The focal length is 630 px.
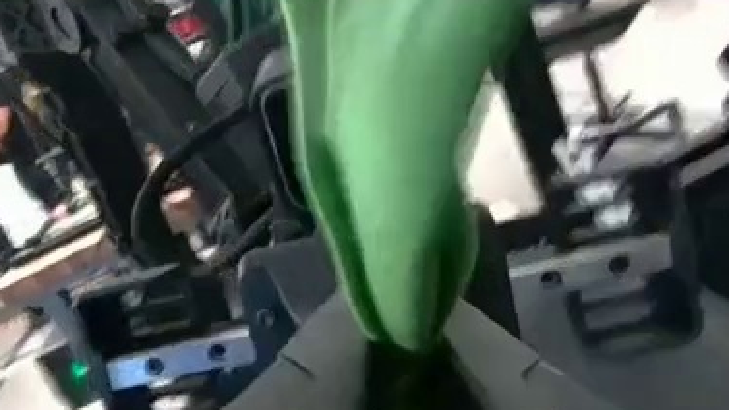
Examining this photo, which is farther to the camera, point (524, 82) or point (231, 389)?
point (524, 82)

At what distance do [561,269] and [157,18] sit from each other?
246mm

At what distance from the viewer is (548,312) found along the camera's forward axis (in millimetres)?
191

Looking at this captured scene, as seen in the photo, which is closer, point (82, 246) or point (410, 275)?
point (410, 275)

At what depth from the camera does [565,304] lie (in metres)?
0.19

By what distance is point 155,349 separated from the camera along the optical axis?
7.14 inches

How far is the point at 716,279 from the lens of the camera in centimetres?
60.3

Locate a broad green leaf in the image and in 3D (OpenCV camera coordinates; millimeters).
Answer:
[381,267], at (2, 8, 83)

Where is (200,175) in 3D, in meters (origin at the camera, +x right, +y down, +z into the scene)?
(-0.076, -0.014, 0.287)

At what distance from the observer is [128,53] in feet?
1.02

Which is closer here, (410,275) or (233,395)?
(410,275)

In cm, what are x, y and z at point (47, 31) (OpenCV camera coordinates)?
(-16.8, -9.2, 32.3)

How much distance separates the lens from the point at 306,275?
164 millimetres

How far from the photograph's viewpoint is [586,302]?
0.19 m

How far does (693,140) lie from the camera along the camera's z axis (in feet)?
2.15

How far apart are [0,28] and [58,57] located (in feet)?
0.11

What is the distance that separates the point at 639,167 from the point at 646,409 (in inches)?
10.46

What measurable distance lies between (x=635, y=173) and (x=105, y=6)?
0.876ft
